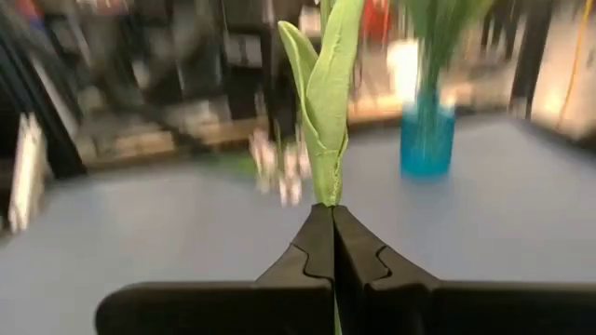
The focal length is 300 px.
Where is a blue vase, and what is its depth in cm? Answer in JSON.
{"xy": [429, 117], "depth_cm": 34.5}
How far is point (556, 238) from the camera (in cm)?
25.6
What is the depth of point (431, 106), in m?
0.343
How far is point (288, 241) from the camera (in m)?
0.294
